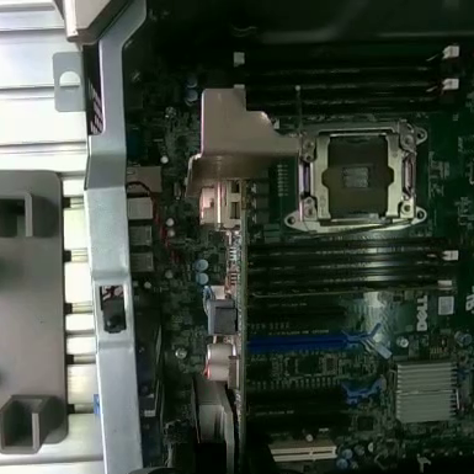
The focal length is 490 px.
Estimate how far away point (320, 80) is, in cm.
33.1
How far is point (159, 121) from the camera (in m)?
0.336
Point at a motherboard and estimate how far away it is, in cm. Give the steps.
Position in the image: (355, 283)
Opposite edges: (339, 65), (339, 468)
Apparent size = 468 - 65 = 403 px
Real size ~ 28.9 cm
Distance = focal length * real size / apparent size = 490 * 28.9 / 403 = 35.1 cm
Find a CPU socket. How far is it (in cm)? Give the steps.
Position in the image: (357, 165)
Opposite edges: (353, 123), (358, 229)
Apparent size = sqrt((358 - 353)**2 + (229 - 123)**2) = 106 px
Real size ~ 7.3 cm
Distance = focal length * real size / apparent size = 490 * 7.3 / 106 = 33.7 cm
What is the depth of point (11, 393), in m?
0.371
